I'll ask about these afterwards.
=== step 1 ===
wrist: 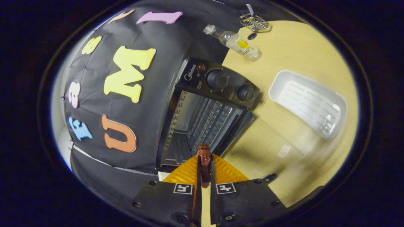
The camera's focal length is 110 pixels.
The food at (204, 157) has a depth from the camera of 11.8 cm.
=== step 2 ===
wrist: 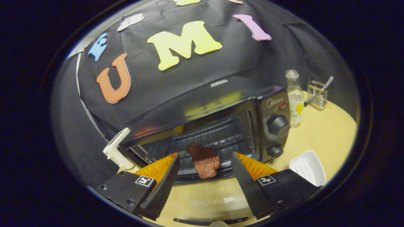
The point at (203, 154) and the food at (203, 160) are 1.9 cm apart.
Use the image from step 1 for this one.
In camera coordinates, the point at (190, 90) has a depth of 16.2 cm.
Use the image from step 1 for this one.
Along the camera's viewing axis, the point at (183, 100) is 17.0 cm out.
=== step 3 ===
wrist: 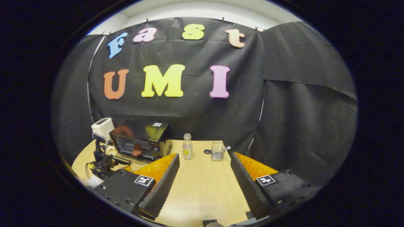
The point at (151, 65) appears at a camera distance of 70.9 cm.
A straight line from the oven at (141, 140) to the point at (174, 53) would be 77.4 cm long.
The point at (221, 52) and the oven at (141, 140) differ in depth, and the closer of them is the oven at (141, 140).
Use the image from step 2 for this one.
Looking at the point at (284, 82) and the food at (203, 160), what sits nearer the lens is the food at (203, 160).
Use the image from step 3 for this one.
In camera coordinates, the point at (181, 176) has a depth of 42.3 cm.
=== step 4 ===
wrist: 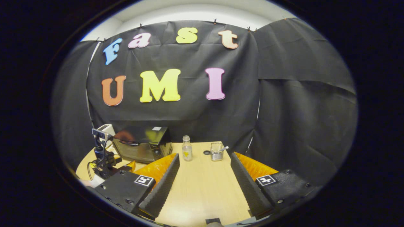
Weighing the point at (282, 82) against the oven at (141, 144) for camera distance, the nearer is the oven at (141, 144).
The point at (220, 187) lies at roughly 37.0 cm from the camera.
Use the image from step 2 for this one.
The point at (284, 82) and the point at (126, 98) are 102.2 cm apart.
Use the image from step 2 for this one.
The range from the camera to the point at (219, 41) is 41.3 cm.
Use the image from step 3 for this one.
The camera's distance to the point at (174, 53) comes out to 70.7 cm.
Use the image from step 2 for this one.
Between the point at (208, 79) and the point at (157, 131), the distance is 43.0 cm.
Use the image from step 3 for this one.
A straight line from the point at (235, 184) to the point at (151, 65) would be 109.8 cm long.
